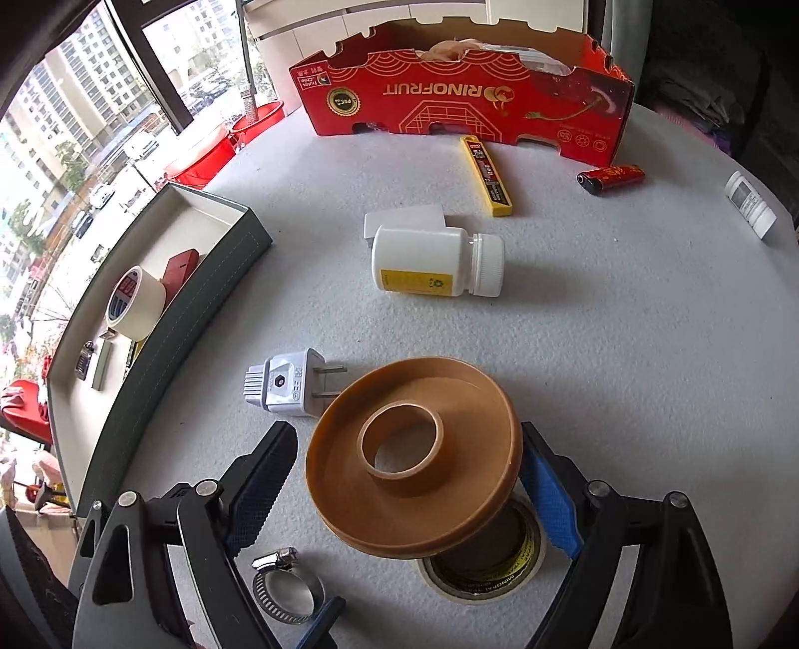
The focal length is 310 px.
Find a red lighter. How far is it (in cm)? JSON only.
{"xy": [611, 177], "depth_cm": 17.2}
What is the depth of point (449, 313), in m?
0.159
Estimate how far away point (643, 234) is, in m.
0.159
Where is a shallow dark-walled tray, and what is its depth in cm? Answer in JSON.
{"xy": [165, 319], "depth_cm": 15.1}
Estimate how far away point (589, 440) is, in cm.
12.1
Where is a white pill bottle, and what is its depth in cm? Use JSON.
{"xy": [434, 262], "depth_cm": 13.6}
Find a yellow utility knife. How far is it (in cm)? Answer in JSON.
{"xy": [487, 174], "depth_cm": 18.7}
